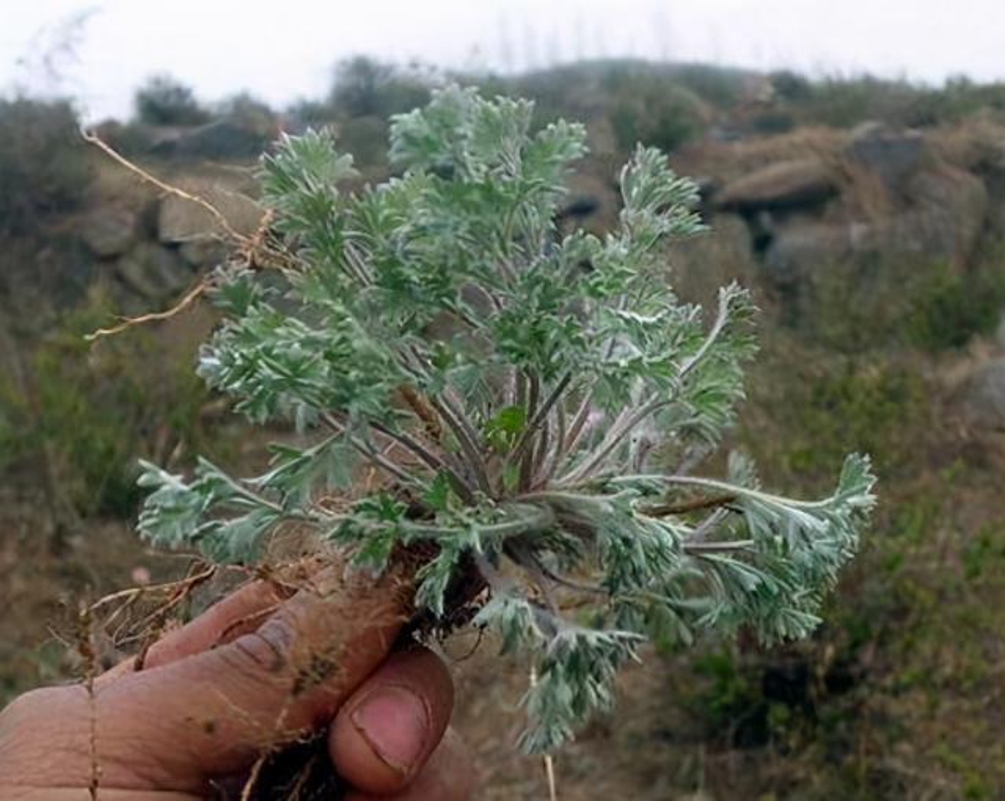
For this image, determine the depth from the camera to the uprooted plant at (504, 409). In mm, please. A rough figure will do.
473 mm
